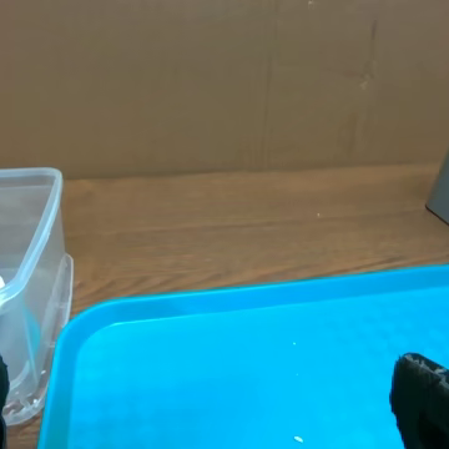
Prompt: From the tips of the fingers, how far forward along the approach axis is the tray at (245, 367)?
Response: Roughly 153 millimeters

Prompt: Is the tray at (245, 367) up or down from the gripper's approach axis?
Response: Down

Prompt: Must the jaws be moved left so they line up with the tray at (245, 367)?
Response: No

